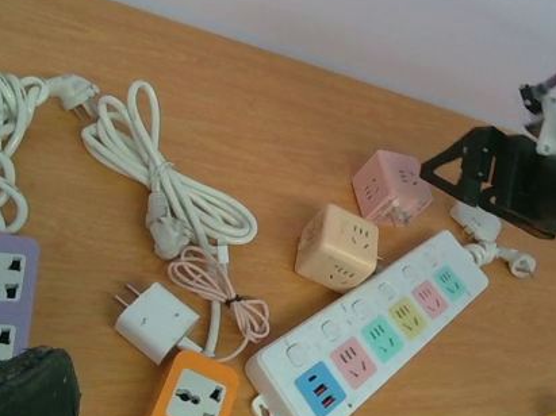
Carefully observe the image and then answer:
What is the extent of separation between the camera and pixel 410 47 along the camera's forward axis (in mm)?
720

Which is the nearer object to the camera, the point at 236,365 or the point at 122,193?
the point at 236,365

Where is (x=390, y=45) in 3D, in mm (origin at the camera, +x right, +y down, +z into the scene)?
(155, -224, 711)

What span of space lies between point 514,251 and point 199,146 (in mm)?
409

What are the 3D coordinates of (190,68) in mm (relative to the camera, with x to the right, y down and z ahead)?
(-97, -156, 594)

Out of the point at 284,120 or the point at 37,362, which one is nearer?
the point at 37,362

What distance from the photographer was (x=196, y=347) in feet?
1.276

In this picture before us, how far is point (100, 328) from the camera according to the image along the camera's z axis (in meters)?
0.388

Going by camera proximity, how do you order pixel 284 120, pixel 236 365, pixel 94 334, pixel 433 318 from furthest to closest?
1. pixel 284 120
2. pixel 433 318
3. pixel 236 365
4. pixel 94 334

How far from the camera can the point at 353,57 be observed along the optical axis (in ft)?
2.371

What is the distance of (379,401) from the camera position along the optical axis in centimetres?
45.6

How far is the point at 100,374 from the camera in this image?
37.1cm

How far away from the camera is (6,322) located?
1.098 feet

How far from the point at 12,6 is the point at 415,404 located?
21.16 inches

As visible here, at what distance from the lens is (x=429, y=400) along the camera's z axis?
480 millimetres

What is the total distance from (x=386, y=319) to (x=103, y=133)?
296 millimetres

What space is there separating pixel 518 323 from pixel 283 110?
1.225ft

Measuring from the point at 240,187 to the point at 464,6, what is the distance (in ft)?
1.314

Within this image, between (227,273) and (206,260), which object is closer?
(206,260)

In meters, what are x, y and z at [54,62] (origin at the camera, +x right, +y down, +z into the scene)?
(-0.209, -0.137, 0.509)

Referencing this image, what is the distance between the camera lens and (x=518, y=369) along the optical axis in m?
0.557

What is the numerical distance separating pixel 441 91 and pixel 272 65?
28.8 centimetres

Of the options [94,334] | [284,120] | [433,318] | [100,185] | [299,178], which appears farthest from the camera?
[284,120]
